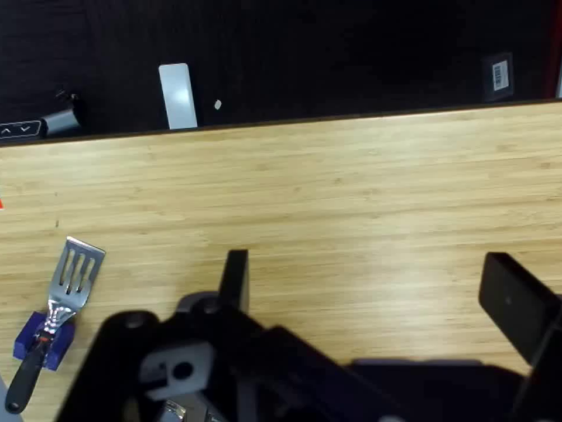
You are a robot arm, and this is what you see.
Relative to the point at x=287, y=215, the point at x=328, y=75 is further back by 0.79 m.
